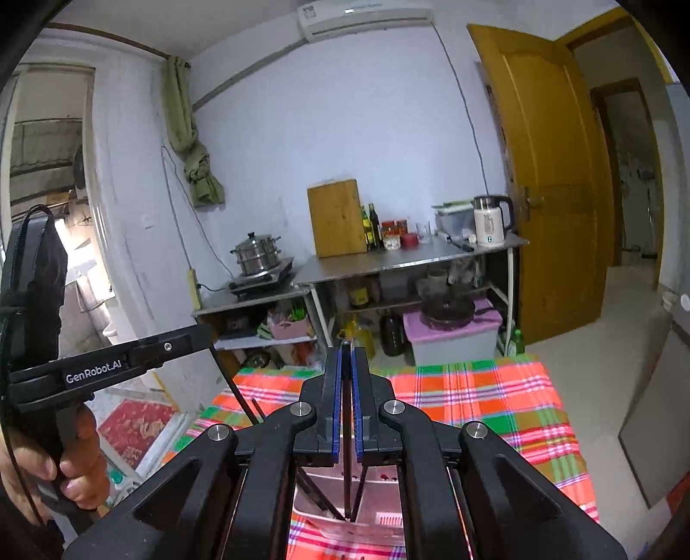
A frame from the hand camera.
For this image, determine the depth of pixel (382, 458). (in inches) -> 2.6 inches
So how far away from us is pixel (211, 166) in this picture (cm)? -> 154.2 centimeters
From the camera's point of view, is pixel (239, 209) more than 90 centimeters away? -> yes
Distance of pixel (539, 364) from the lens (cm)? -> 43.5 centimeters
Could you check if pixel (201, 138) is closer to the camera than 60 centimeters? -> no
